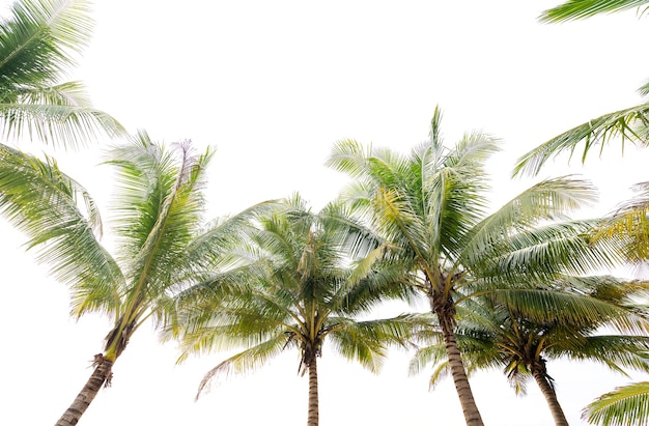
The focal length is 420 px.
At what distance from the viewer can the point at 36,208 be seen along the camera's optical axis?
6.76m

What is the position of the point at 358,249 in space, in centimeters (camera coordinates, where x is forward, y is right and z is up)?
(1083, 86, -93)

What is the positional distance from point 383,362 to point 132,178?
9597 millimetres

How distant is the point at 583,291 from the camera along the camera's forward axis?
34.1ft

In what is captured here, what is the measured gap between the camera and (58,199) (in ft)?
22.9

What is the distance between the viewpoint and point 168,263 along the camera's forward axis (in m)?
8.12

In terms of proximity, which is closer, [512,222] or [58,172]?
[58,172]

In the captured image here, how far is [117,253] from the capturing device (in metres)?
8.79

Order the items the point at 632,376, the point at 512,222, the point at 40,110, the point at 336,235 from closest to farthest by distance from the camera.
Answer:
the point at 40,110, the point at 512,222, the point at 336,235, the point at 632,376

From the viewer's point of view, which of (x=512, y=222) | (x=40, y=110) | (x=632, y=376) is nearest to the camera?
(x=40, y=110)

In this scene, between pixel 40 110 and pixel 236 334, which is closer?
pixel 40 110

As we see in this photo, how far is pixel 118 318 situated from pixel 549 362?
1261 centimetres

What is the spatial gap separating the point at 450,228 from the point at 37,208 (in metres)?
8.06

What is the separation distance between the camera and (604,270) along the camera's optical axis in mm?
8766

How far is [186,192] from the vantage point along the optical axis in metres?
8.51

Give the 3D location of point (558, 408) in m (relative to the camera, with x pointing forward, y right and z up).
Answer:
(12.29, 6.78, -5.68)

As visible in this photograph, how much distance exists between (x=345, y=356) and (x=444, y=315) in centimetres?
471

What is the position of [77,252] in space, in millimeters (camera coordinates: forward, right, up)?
(7379, -4303, -686)

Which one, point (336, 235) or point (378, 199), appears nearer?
point (378, 199)

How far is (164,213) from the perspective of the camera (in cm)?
788

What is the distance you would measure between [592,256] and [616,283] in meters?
2.96

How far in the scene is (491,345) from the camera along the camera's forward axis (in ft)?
43.1

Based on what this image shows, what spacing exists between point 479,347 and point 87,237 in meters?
11.3
